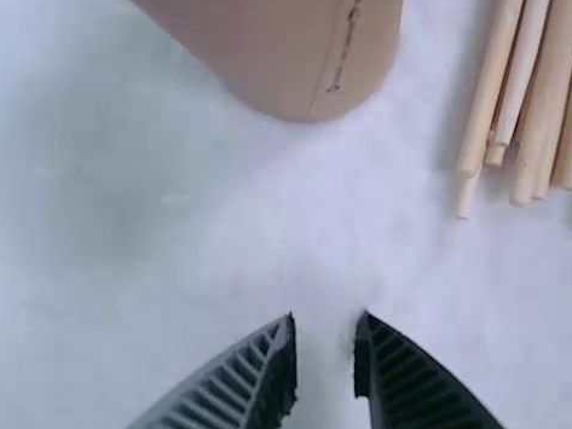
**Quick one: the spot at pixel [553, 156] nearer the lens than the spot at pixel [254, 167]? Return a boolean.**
True

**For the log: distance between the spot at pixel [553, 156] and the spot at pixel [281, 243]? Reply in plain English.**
Straight-line distance, the spot at pixel [553, 156] to the spot at pixel [281, 243]: 75 mm.

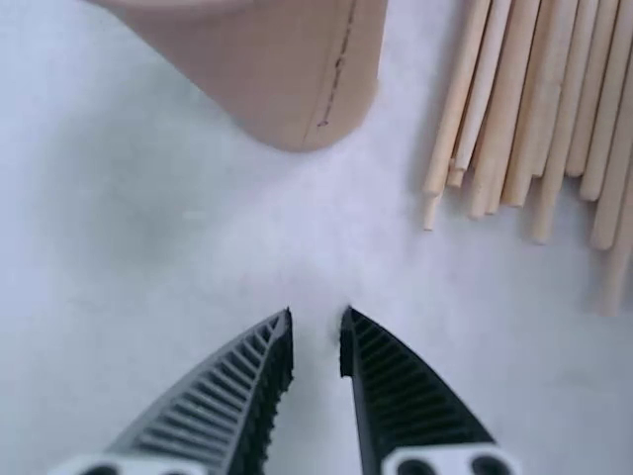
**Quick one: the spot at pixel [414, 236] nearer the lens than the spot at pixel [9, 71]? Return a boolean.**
True

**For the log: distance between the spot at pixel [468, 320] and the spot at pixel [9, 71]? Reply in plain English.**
Straight-line distance, the spot at pixel [468, 320] to the spot at pixel [9, 71]: 206 mm.

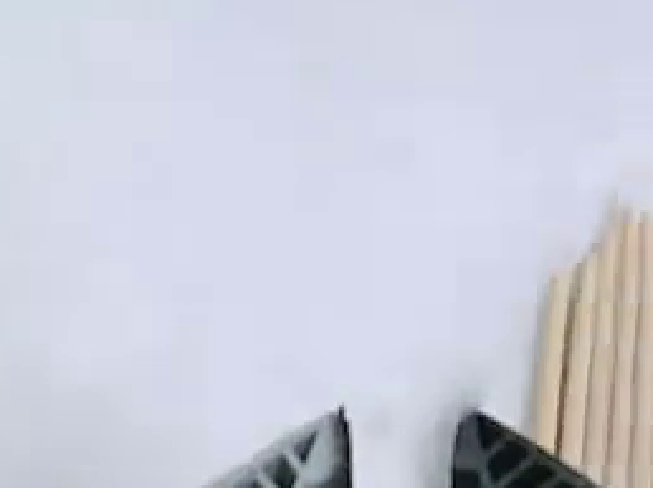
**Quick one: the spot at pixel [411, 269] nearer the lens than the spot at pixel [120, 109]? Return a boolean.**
True

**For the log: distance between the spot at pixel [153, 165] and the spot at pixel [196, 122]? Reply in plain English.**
Straight-line distance, the spot at pixel [153, 165] to the spot at pixel [196, 122]: 20 mm.

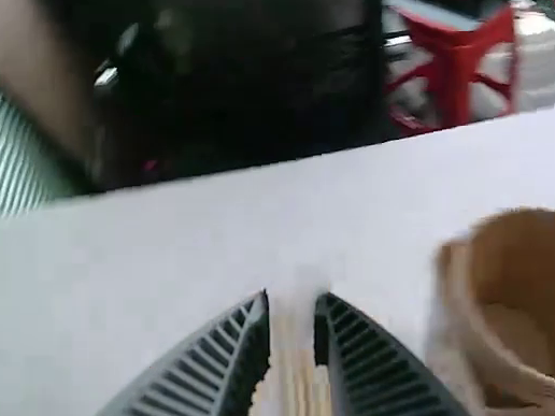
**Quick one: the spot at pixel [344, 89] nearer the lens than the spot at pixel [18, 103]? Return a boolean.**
True

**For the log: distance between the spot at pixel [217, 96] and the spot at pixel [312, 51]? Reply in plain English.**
Straight-line distance, the spot at pixel [217, 96] to the spot at pixel [312, 51]: 162 mm.

